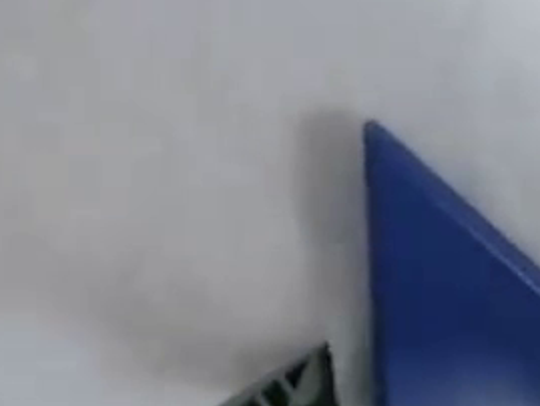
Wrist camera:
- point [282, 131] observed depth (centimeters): 10.5
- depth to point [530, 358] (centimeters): 10.3
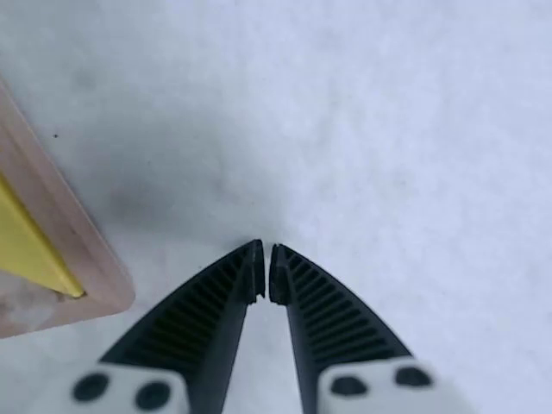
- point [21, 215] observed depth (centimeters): 10.9
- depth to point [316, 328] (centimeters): 8.9
